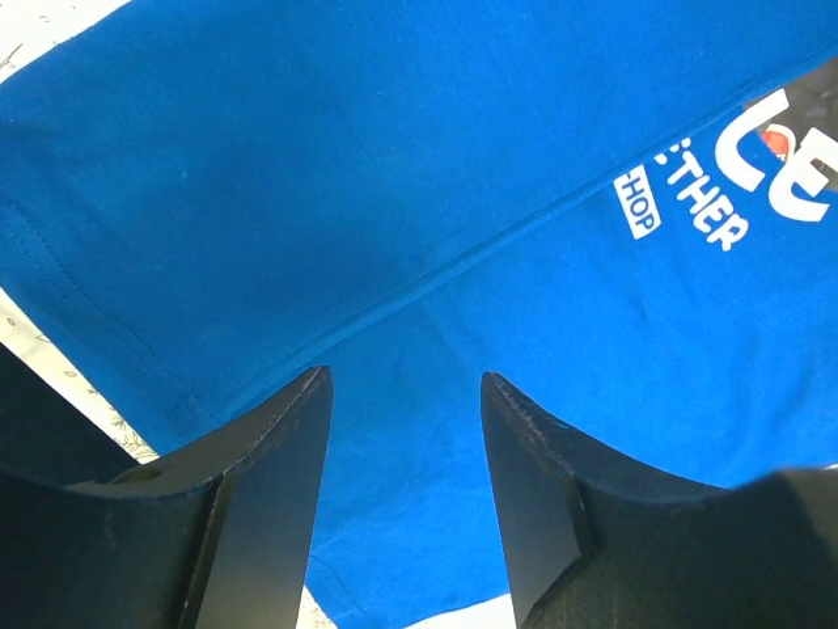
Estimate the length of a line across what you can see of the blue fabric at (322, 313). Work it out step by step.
Physical size ≈ 33.8 cm
Edge pixels: (30, 313), (825, 313)
Size in pixels = 825 − 30 = 795 px
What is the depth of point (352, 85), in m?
0.17
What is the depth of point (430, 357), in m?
0.23
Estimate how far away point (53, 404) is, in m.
0.19
